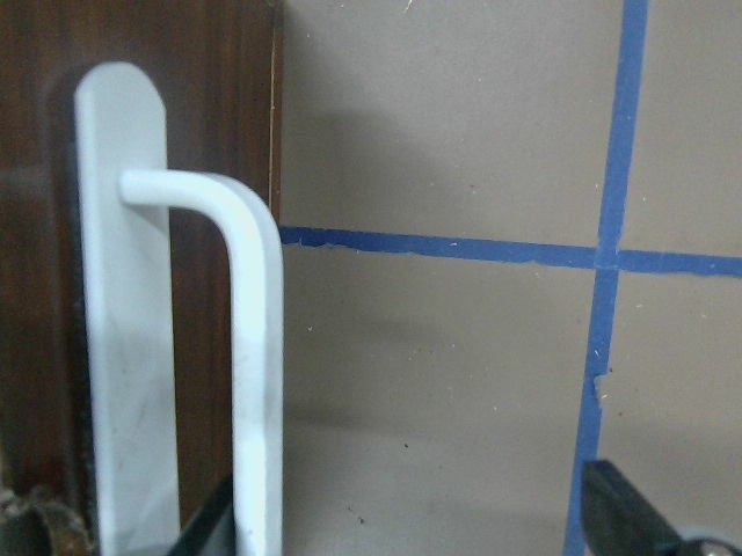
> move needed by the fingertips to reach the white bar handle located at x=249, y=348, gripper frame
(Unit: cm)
left by 3.8, up by 4.7, back by 3.9
